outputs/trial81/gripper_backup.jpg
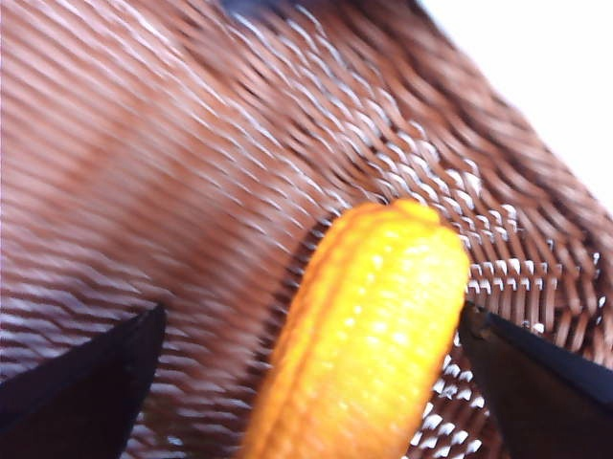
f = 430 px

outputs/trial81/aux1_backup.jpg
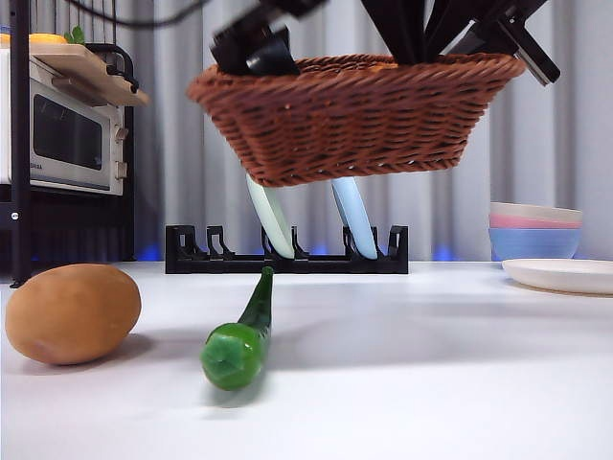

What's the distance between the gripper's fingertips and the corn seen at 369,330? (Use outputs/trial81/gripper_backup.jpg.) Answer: approximately 4.7cm
